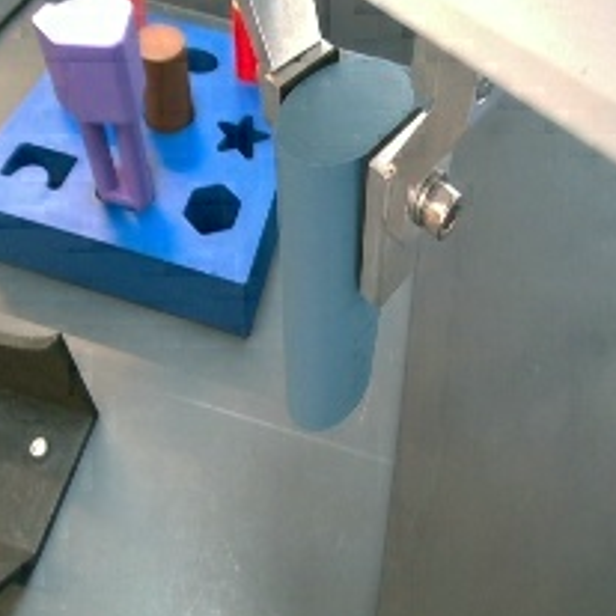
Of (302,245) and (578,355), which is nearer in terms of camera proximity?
(302,245)

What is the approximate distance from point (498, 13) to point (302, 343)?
102 millimetres

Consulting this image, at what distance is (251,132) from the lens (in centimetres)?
41.8

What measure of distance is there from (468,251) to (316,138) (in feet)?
0.897

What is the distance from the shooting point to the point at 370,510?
0.306m

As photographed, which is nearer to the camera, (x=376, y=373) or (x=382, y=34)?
(x=376, y=373)

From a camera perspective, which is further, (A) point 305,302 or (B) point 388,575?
(B) point 388,575

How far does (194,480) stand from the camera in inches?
12.16

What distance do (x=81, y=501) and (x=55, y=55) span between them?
0.205m

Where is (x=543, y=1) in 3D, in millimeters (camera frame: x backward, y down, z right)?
(-62, -31, 32)

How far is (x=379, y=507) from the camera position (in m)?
0.308

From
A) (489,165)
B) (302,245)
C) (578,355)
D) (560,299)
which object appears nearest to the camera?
(302,245)

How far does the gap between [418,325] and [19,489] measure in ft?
0.947

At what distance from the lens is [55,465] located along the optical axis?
0.302 meters

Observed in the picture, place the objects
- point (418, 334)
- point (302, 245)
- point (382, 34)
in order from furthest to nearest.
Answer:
point (382, 34) > point (418, 334) > point (302, 245)

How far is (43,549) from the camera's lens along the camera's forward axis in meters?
0.283

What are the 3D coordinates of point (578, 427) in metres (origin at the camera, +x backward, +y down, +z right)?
(-0.231, 0.046, 0.139)

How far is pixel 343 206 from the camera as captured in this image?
0.118 metres

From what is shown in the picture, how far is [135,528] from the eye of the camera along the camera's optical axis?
0.959ft

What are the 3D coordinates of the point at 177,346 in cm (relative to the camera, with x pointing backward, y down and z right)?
(-35.6, 2.2, -9.9)

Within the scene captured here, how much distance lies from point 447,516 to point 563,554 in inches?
2.67

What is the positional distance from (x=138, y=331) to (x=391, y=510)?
0.213m

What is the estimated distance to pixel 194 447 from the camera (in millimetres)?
320
